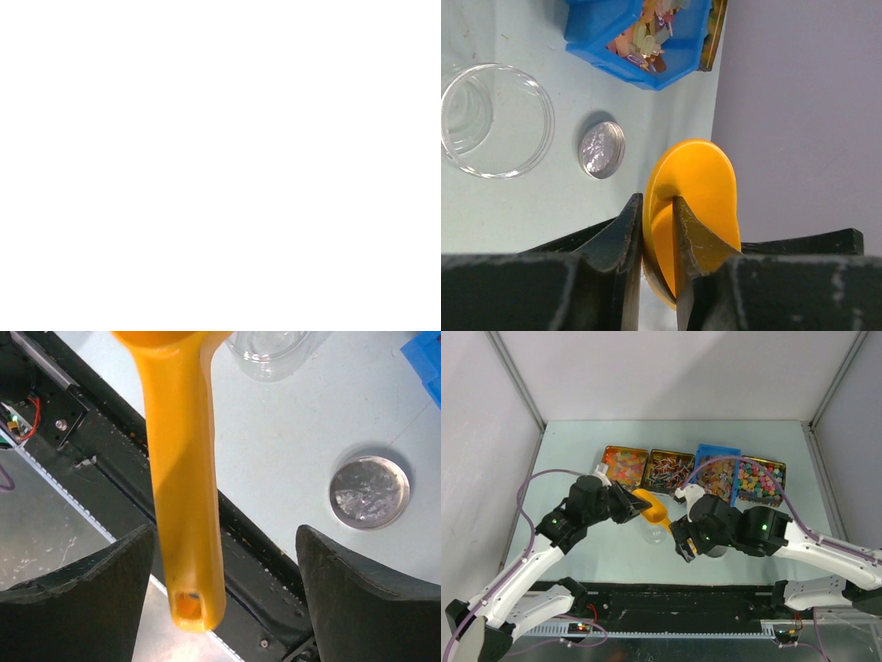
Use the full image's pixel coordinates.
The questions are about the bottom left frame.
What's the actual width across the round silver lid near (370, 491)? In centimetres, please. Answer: 8.7 cm
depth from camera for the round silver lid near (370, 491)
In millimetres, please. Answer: 342 mm
